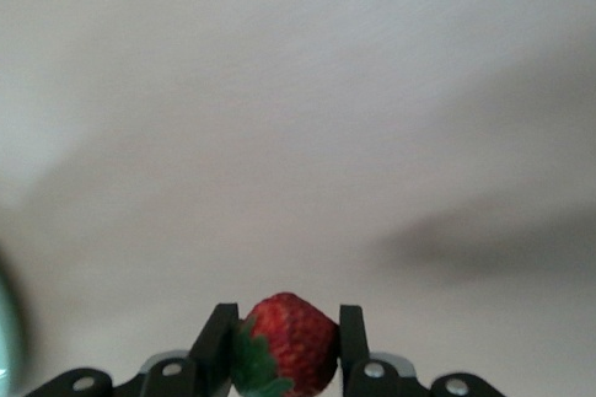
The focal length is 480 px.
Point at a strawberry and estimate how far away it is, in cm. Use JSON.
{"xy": [286, 342], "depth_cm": 12.7}
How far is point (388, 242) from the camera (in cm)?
22.7
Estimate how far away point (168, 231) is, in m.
0.282
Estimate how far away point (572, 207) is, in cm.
19.1
